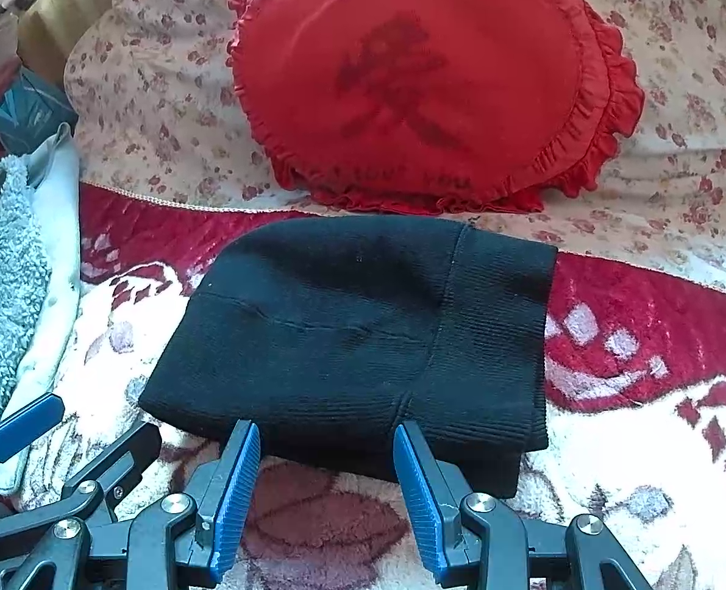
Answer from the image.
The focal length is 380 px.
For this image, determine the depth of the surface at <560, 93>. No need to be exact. 27 cm
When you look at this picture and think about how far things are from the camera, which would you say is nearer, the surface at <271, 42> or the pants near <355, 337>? the pants near <355, 337>
